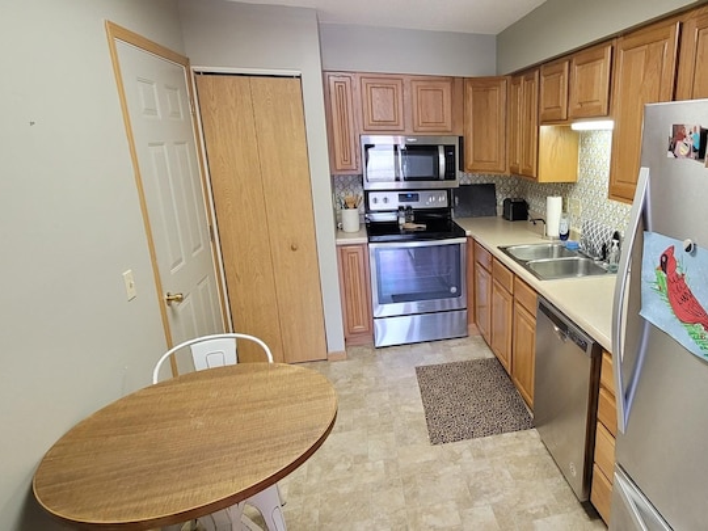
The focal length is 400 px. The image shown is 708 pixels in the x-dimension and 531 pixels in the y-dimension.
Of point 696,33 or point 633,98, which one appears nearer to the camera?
point 696,33

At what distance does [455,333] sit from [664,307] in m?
2.39

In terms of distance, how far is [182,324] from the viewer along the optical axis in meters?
2.07

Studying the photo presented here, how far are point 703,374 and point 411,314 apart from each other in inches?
92.2

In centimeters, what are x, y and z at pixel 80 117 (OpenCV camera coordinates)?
(-93, -50, 133)

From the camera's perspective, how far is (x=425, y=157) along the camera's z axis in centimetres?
327

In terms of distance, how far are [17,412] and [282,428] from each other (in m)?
0.66

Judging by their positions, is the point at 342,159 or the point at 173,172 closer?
the point at 173,172

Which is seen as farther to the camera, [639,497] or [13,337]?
[639,497]

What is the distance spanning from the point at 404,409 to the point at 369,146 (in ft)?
6.53

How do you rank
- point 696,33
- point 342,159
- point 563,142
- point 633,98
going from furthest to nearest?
point 342,159, point 563,142, point 633,98, point 696,33

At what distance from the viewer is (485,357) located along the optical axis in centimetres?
308

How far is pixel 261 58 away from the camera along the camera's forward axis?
252cm

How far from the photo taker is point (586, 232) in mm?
2656

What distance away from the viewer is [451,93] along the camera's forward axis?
124 inches

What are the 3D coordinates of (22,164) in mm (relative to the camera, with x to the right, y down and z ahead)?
(-888, -271, 1044)

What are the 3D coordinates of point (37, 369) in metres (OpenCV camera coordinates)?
(-0.84, 0.28, 1.04)

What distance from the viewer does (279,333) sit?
9.87 ft

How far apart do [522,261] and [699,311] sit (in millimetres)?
1531

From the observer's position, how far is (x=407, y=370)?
2.97 m

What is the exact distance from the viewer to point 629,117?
1788mm

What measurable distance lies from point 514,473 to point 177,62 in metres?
2.87

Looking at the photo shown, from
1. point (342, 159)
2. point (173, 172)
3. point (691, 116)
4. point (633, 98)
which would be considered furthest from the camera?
point (342, 159)
